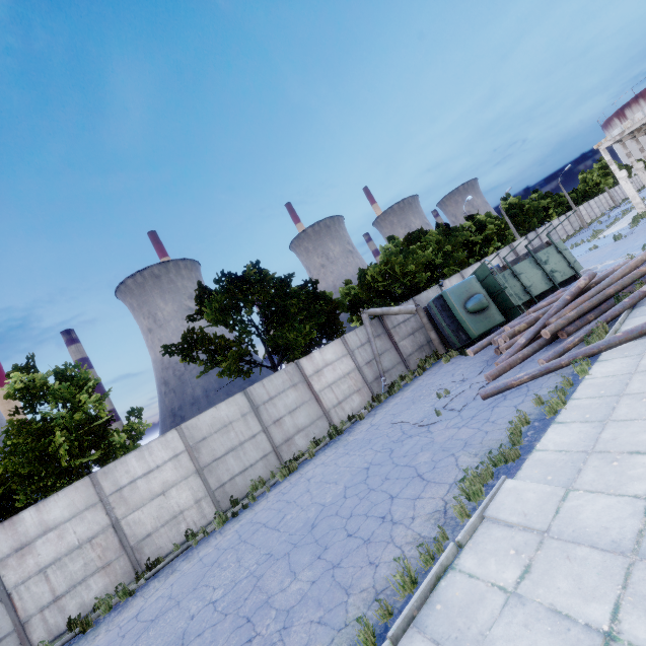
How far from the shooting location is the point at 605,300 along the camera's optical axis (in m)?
12.4

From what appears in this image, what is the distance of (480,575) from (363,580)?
6.58 ft

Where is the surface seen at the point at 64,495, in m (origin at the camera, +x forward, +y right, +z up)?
(10.48, -8.35, -5.58)

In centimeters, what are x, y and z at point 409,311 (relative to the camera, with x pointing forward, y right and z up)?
(1816, 483, 61)

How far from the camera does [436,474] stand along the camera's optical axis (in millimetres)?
7457

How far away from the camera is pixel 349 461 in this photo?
10.8 metres

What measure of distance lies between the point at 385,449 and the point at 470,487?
14.7 ft

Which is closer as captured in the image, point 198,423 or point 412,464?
point 412,464

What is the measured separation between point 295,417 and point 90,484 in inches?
303

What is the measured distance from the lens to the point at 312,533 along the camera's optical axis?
25.4 feet

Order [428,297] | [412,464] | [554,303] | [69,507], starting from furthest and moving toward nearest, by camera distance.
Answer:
[428,297], [554,303], [69,507], [412,464]

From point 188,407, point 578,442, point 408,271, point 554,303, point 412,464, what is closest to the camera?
point 578,442

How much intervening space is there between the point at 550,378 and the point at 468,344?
9.19m

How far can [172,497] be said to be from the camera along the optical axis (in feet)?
38.6

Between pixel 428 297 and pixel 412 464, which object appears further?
pixel 428 297

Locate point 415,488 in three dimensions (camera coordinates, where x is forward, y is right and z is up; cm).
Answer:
(735, 209, -375)

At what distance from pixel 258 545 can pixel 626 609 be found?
25.4 ft

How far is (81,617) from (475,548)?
12.1 meters

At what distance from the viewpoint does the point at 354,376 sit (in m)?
16.8

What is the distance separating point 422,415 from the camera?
11.4 meters

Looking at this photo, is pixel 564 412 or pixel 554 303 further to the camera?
pixel 554 303

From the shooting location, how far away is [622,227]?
103 ft

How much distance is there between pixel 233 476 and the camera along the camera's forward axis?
12.8m
